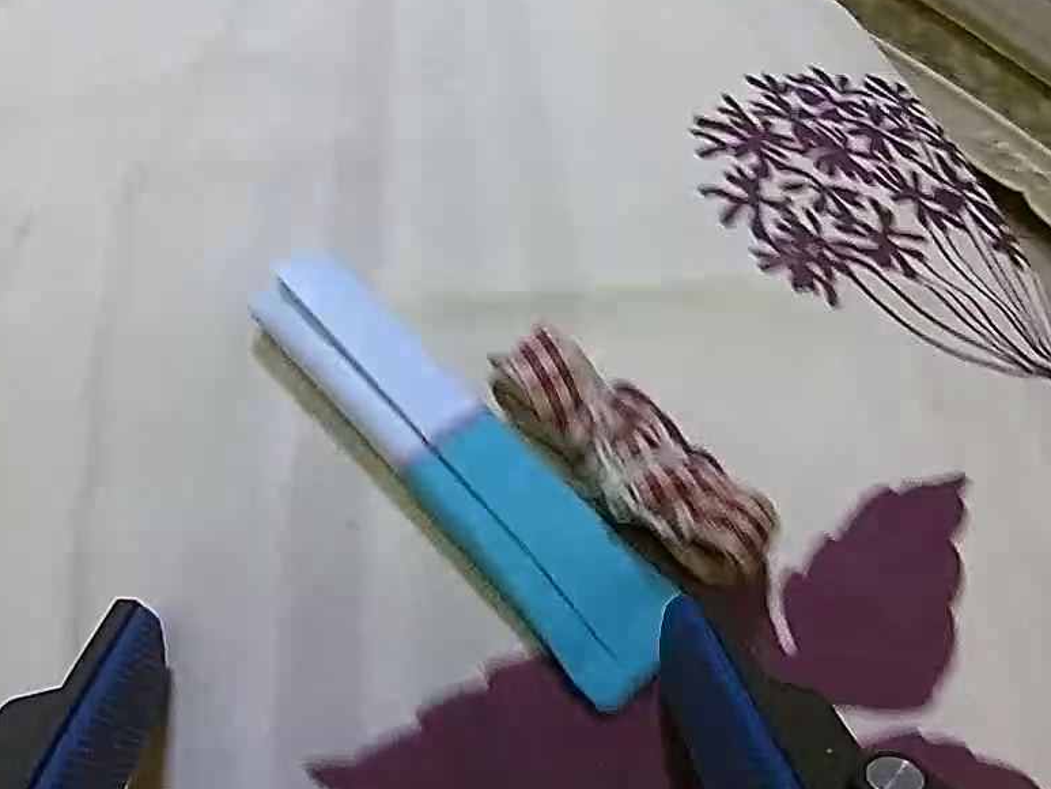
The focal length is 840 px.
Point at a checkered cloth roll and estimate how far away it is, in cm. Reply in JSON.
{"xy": [622, 446], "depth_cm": 13.3}
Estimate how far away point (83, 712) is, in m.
0.088
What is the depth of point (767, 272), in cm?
17.3
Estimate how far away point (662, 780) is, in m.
0.111
